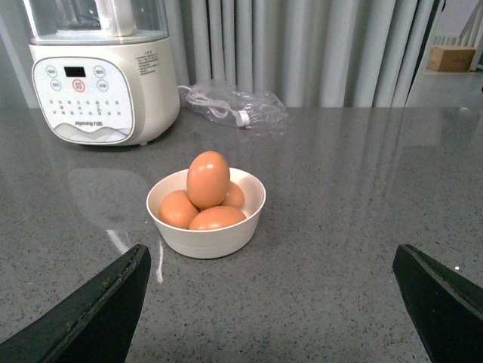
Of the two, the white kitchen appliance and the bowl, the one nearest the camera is the bowl.
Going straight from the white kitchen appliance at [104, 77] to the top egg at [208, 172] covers 25.8 centimetres.
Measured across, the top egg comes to 4.1 centimetres.
